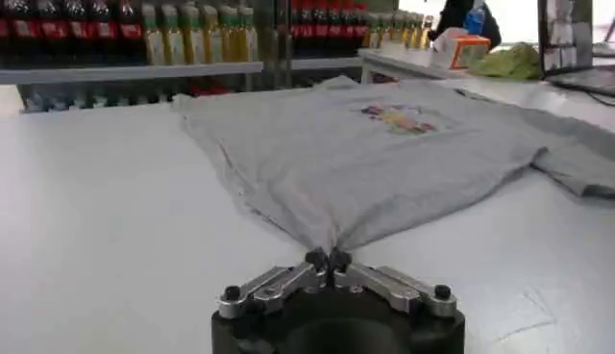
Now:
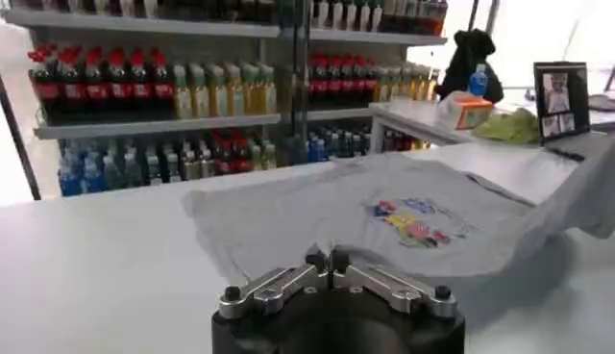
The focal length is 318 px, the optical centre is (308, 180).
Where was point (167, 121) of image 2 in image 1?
[137, 67]
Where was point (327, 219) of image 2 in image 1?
[304, 134]
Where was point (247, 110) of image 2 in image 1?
[226, 57]
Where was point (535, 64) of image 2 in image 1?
out of view
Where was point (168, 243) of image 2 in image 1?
[113, 155]
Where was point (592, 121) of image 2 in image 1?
[594, 63]
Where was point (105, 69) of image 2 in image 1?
[61, 5]
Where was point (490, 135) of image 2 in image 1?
[487, 72]
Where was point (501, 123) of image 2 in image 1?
[499, 58]
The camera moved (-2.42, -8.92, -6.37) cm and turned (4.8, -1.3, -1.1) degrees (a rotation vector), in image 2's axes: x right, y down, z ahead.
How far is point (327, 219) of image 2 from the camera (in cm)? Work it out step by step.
Match in image 1: (304, 134)
Lens distortion: small
Corrected for the turn = (304, 134) rotated by (-4.8, 1.3, 1.1) degrees = (312, 161)
Parallax in y = 161 - 219 = -58 px
Pixels from centre = 161 - 180 = -19 px
Depth = (focal length * move down - pixels from centre * move ahead) / parallax = (318 * (-8.92) - (-19) * (-6.37)) / (-58) = (-2836.56 - 121.03) / (-58) = -2957.59 / (-58) = 51.0 cm
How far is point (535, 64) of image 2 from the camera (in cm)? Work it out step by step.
Match in image 1: out of view, so can't triangulate
Depth ≈ 93.7 cm
